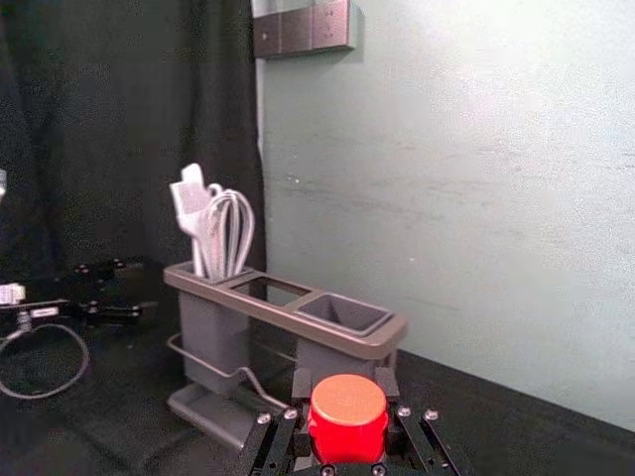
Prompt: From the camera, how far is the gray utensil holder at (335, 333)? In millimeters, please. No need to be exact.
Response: About 274 millimeters

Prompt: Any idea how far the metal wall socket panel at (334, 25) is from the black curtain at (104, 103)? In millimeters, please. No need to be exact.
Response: About 492 millimeters

